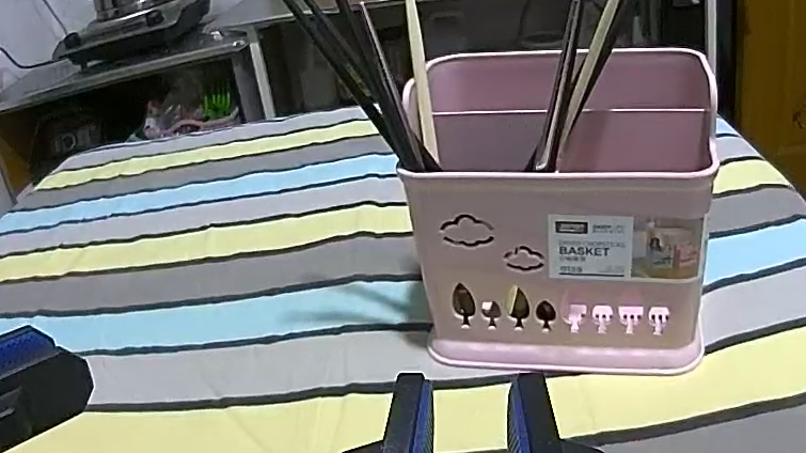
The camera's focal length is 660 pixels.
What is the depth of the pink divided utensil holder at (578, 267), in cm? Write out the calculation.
Physical size ≈ 13.6 cm
Edge pixels: (409, 210), (708, 210)
Apparent size = 708 - 409 = 299 px
Depth = focal length × physical size / apparent size = 660 × 13.6 / 299 = 30.0 cm
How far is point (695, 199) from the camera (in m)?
0.27
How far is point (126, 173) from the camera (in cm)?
65.0
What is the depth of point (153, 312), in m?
0.41
